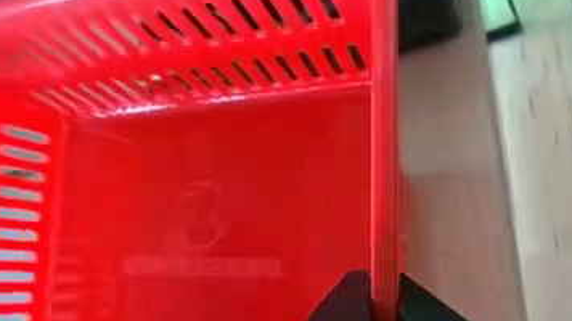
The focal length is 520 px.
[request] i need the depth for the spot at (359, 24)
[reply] Around 14.8 centimeters.
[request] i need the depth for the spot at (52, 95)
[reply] Around 21.9 centimeters.
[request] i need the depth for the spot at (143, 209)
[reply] Around 20.5 centimeters.
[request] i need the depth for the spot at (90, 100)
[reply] Around 21.7 centimeters.
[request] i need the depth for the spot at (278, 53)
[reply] Around 16.9 centimeters.
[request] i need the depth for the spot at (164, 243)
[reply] Around 19.6 centimeters.
